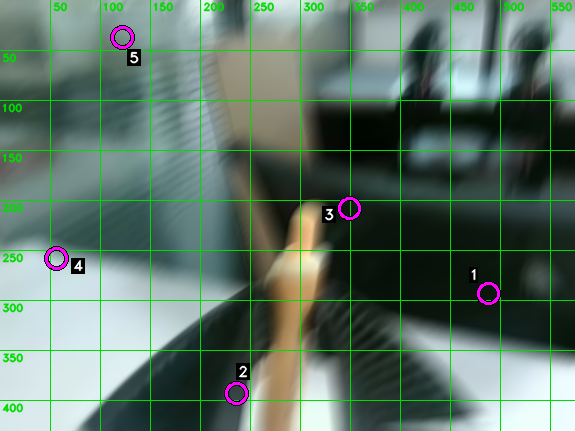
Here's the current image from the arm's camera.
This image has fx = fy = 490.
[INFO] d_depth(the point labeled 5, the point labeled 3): 0.351 m
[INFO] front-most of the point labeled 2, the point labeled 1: The point labeled 2
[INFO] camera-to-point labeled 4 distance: 0.724 m
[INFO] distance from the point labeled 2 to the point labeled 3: 0.523 m
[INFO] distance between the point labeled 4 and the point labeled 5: 0.466 m
